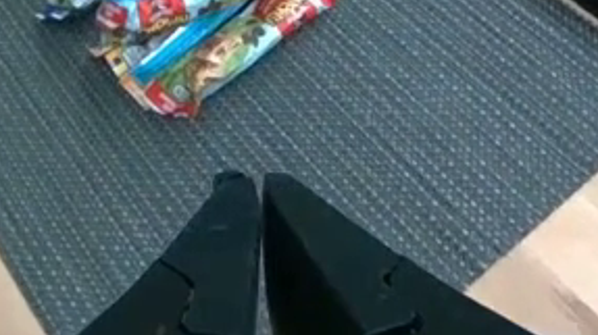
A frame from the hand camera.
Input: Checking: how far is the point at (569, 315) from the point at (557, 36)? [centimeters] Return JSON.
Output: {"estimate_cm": 16.2}
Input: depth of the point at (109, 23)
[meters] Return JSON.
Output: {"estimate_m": 0.375}
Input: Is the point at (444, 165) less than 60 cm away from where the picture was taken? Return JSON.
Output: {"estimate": true}
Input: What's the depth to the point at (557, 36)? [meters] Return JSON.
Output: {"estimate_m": 0.418}
